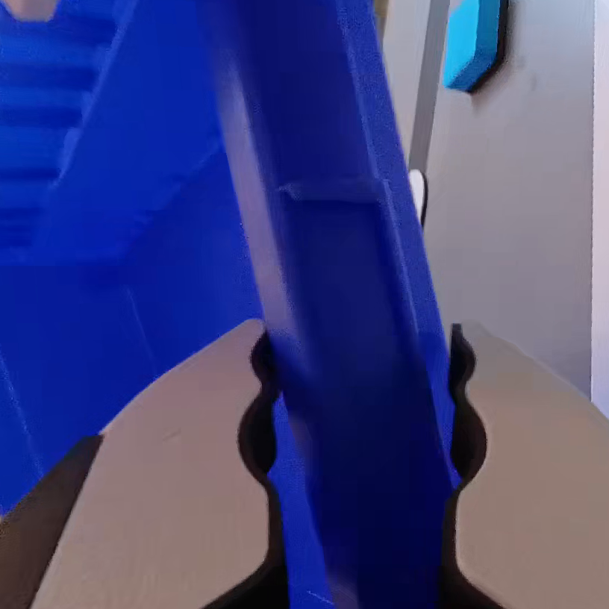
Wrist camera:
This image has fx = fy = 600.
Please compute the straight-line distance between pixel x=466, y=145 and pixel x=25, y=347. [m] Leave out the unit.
0.304
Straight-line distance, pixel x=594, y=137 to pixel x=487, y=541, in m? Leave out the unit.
0.258
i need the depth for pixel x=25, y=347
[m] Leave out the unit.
0.327
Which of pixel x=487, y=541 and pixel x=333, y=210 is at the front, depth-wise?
pixel x=487, y=541
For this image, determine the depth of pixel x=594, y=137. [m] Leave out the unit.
0.277
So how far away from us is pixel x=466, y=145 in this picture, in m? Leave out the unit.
0.421
